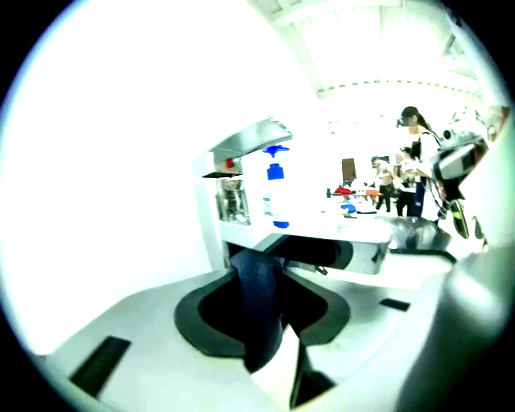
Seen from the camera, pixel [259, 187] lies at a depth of 29.2 cm.
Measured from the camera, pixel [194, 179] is 16.4 cm away.
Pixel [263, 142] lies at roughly 8.4 cm from the camera.
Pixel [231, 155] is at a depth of 10.1 cm.
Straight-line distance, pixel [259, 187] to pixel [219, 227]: 20.7 cm.
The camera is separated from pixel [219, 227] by 9.7 cm.
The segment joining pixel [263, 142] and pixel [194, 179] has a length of 12.6 cm.
